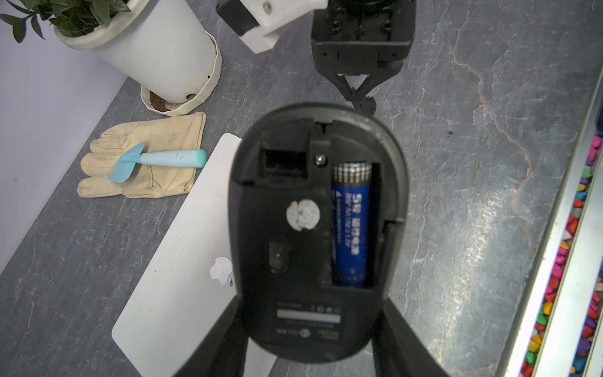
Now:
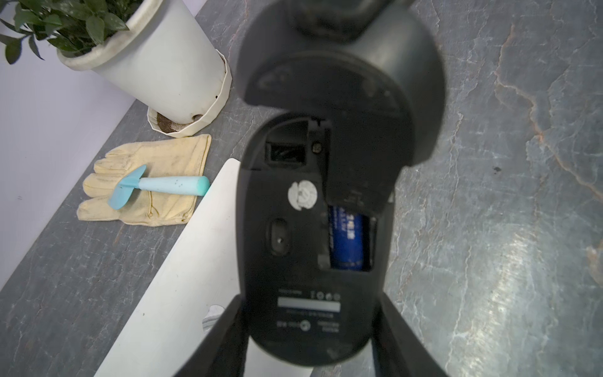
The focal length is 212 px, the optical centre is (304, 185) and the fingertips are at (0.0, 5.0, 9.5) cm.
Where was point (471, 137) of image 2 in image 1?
[431, 107]
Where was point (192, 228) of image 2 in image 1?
[193, 197]
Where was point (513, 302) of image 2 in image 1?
[457, 232]
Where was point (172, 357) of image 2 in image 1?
[187, 304]
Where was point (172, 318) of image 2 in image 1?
[182, 272]
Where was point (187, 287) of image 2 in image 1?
[194, 246]
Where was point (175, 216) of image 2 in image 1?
[177, 187]
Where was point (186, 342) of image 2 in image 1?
[199, 290]
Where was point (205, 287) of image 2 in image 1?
[212, 244]
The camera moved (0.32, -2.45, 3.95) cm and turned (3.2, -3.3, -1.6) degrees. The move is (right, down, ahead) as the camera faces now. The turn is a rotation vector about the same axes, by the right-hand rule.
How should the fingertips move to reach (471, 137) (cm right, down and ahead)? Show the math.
Same point in image 1: (431, 107)
Lens distortion: small
Without the rotation = (431, 107) rotated by (-3.2, 3.3, 1.6) degrees = (448, 121)
Disparity in x = 448 - 471 = -23 px
Pixels from centre = 448 - 304 = 144 px
Depth = (focal length · move right - pixels from centre · move ahead) / disparity = (212 · 0.32 - 144 · 3.95) / (-23) = (67.84 - 568.8) / (-23) = -500.96 / (-23) = 21.8 cm
Right of the camera ≈ 17.2 cm
Down from the camera ≈ -4.7 cm
Offset = (right, down, depth) - fingertips = (17.2, -4.7, 21.8) - (0.0, 5.0, 9.5) = (17.2, -9.7, 12.3) cm
If I closed now, would that point be between the fingertips? no
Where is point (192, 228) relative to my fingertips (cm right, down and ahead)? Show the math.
Same point in image 1: (193, 197)
Lens distortion: small
Without the rotation = (193, 197) rotated by (-3.2, 3.3, 1.6) degrees = (207, 206)
Disparity in y = 206 - 228 = -22 px
Pixels from centre = 206 - 185 = 21 px
Depth = (focal length · move down - pixels from centre · move ahead) / disparity = (212 · (-2.45) - 21 · 3.95) / (-22) = (-519.4 - 82.95) / (-22) = -602.35 / (-22) = 27.4 cm
Right of the camera ≈ -14.5 cm
Down from the camera ≈ 5.2 cm
Offset = (right, down, depth) - fingertips = (-14.5, 5.2, 27.4) - (0.0, 5.0, 9.5) = (-14.5, 0.2, 17.9) cm
If I closed now, would that point be between the fingertips? no
